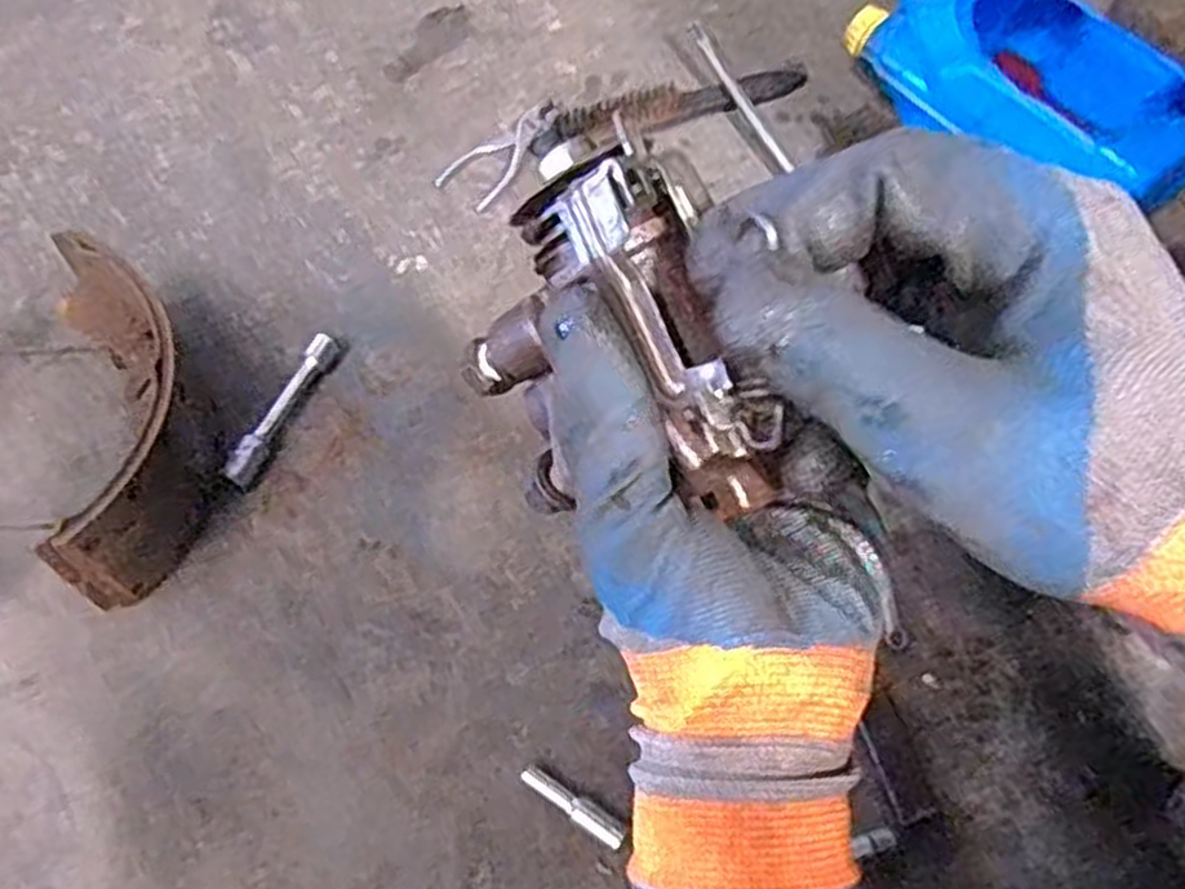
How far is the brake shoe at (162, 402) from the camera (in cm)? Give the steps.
Opposite edges: (119, 255), (100, 609)
Real span across the view ≈ 26.7 cm
Apparent span = √((119 − 100)² + (609 − 255)²) = 355 px
Focal length ≈ 950 px
Depth = focal length × real span / apparent span = 950 × 26.7 / 355 = 71.5 cm
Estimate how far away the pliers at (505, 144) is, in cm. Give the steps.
Opposite edges: (435, 186), (556, 105)
Real span across the view ≈ 13.9 cm
Apparent span = √((556 − 435)² + (186 − 105)²) = 146 px
Depth = focal length × real span / apparent span = 950 × 13.9 / 146 = 90.4 cm
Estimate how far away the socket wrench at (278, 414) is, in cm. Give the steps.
Opposite edges: (333, 335), (232, 484)
Real span across the view ≈ 14.6 cm
Apparent span = √((333 − 232)² + (484 − 335)²) = 180 px
Depth = focal length × real span / apparent span = 950 × 14.6 / 180 = 77.1 cm
